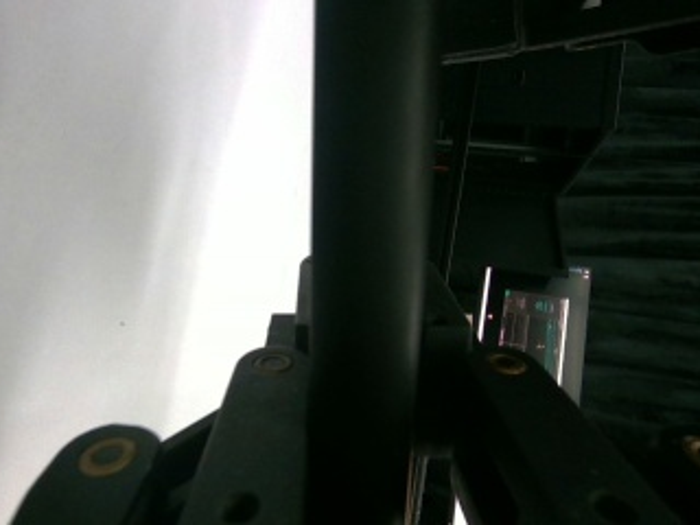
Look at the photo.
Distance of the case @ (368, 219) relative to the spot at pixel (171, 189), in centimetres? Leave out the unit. 16.0
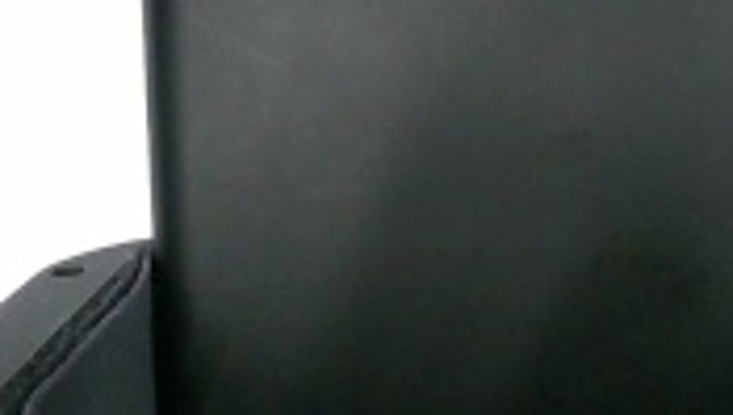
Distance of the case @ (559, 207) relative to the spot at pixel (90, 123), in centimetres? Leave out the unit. 12.0
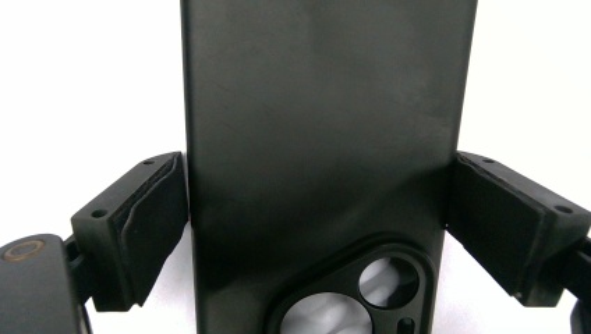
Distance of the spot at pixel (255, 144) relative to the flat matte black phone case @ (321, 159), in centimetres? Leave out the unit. 1.7
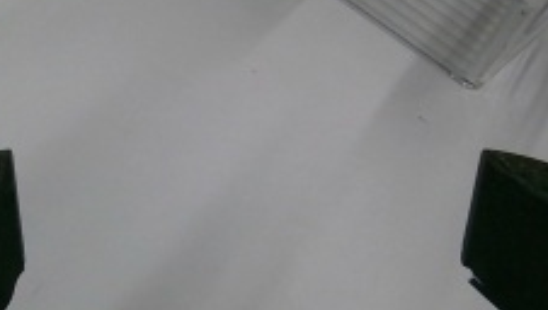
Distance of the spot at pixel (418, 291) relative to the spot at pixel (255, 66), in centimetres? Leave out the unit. 13.1
